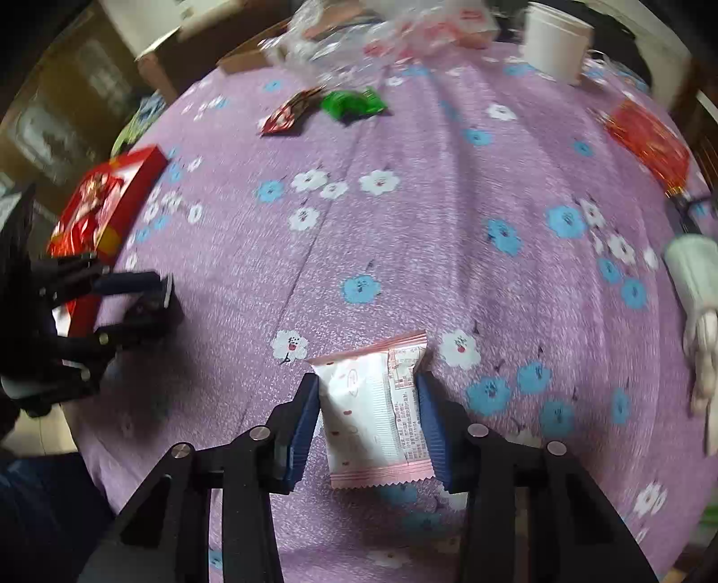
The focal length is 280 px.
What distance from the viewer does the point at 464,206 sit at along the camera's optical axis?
0.148 metres

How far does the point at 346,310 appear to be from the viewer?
0.142 metres

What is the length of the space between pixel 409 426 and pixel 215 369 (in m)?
0.113

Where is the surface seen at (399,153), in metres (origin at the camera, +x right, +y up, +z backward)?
(0.023, 0.108, -0.169)

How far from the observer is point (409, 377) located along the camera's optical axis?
0.112m

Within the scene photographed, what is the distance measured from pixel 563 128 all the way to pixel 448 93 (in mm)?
110

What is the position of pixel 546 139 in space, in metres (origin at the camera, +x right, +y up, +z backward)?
(0.144, 0.135, -0.154)

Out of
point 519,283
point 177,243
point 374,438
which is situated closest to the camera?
point 374,438

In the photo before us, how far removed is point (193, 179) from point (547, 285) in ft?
0.972

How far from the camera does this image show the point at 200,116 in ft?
0.835

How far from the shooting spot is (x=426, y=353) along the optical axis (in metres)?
0.129

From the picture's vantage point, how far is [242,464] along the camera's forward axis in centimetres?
6.2

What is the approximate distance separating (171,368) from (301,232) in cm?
12.6

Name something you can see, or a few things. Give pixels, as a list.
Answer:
- red box (112,197)

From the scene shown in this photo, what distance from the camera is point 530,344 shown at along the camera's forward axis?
121 mm

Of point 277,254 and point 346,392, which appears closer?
point 346,392

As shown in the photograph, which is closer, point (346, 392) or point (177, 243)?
point (346, 392)

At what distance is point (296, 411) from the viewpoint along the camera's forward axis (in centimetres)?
9.0
